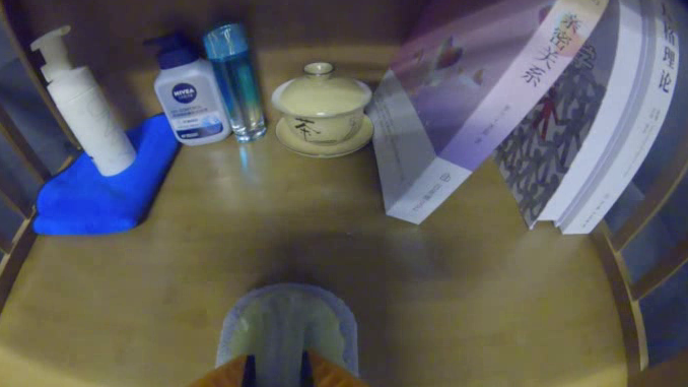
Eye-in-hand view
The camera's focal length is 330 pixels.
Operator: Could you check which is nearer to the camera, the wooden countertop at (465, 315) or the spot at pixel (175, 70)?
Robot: the wooden countertop at (465, 315)
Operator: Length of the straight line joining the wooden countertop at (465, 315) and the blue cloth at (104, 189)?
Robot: about 30.6cm
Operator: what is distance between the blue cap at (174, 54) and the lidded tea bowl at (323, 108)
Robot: about 13.9cm
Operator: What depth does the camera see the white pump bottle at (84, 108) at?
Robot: about 20.7cm
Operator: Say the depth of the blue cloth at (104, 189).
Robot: about 23.2cm
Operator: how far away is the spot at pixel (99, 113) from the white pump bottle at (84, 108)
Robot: about 1.7cm
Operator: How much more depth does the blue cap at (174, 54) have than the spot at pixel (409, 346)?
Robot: about 6.2cm
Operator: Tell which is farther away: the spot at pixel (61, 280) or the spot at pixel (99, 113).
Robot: the spot at pixel (99, 113)
